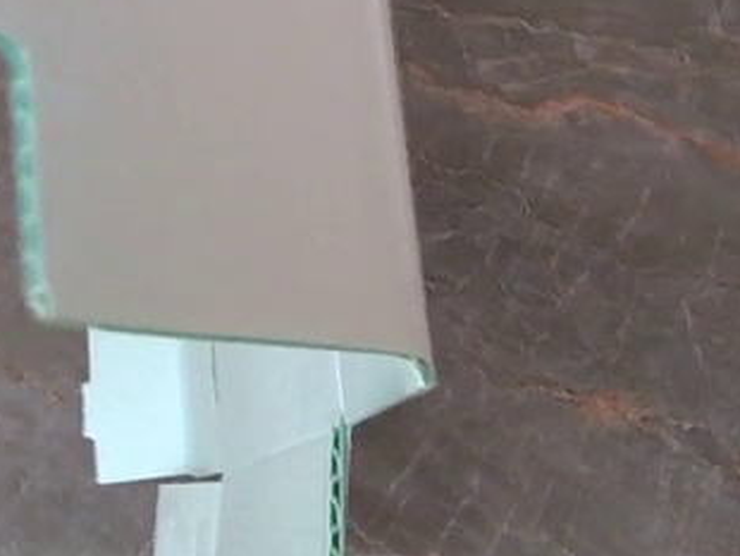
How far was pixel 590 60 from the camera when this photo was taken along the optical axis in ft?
1.148

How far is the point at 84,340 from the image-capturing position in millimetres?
338

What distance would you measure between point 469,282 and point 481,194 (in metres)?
0.034

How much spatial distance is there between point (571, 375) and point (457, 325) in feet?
0.135

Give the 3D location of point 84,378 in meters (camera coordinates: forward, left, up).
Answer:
(0.331, 0.103, -0.036)

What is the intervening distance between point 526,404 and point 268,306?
239 mm

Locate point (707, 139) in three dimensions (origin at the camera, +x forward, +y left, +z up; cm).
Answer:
(33.1, -11.8, 4.9)

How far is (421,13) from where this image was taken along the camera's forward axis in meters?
0.370

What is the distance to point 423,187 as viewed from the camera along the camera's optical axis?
34.1cm

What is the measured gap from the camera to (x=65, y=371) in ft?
1.096

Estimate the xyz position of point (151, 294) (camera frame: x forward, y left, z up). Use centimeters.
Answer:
(7.1, 1.7, -0.1)

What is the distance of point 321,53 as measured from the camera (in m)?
0.086

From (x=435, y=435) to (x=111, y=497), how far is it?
0.367ft

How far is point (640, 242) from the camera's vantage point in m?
0.320

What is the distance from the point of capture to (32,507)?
0.316 metres

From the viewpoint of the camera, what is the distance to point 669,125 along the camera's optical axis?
33.5cm

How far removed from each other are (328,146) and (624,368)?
9.47 inches
